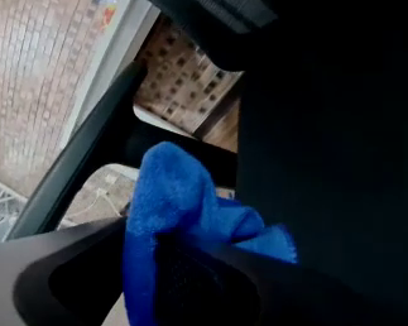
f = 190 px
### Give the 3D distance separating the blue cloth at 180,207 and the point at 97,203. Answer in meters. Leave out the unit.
2.09

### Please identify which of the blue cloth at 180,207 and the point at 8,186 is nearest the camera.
blue cloth at 180,207

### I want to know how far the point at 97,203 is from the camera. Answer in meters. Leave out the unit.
1.83

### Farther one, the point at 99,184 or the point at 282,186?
point at 99,184

